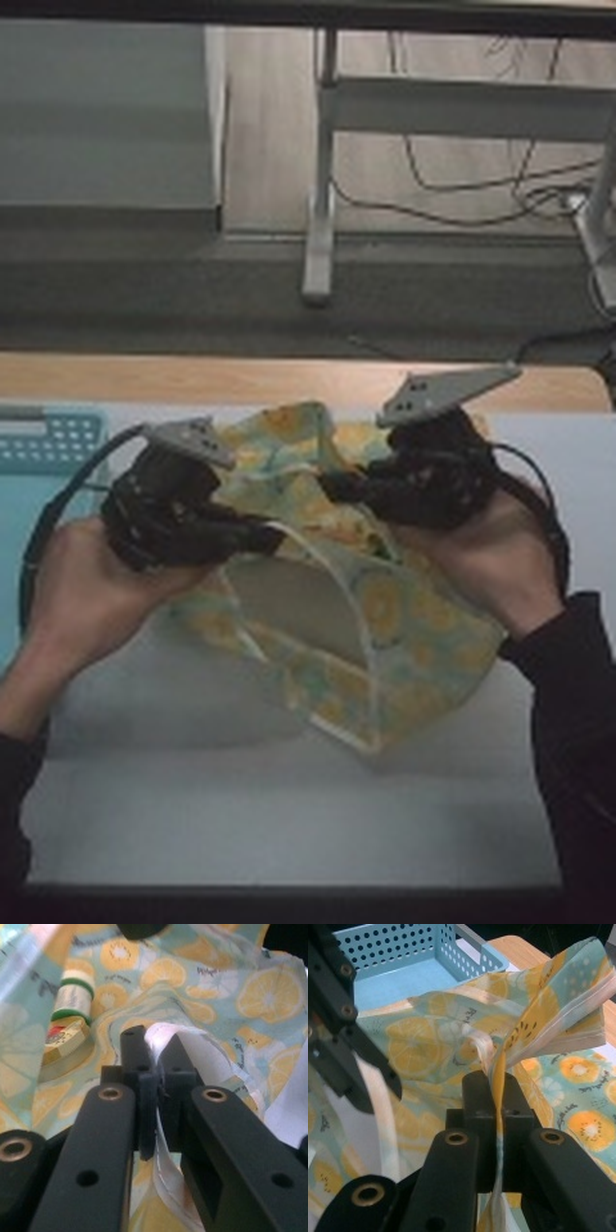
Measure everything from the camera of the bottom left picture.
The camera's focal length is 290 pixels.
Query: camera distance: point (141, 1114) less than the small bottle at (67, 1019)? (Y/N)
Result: Y.
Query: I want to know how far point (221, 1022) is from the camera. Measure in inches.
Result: Roughly 12.0 inches.
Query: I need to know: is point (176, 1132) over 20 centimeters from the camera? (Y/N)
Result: N.
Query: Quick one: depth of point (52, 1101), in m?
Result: Roughly 0.229 meters.
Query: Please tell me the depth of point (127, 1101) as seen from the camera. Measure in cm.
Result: Roughly 7.6 centimeters.
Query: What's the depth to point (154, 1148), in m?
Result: Roughly 0.091 meters.
